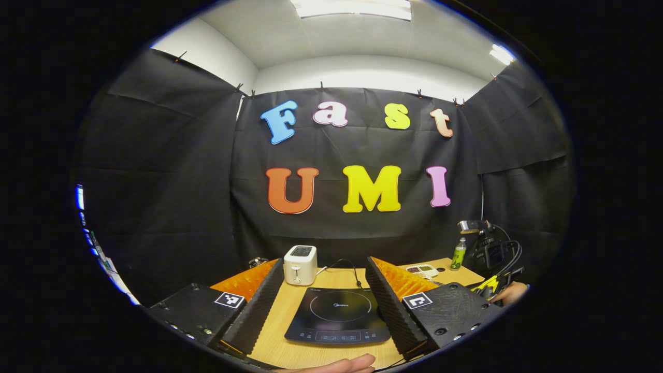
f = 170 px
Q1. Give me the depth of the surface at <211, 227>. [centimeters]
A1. 71.0 cm, roughly.

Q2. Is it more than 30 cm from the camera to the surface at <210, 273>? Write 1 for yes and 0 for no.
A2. 1

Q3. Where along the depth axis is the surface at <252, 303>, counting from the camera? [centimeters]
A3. Around 6.5 cm.

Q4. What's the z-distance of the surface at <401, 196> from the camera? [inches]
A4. Around 35.0 in.

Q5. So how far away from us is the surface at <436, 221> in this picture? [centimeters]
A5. 82.3 cm or so.

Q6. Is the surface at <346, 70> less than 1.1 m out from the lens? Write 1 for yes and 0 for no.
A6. 0

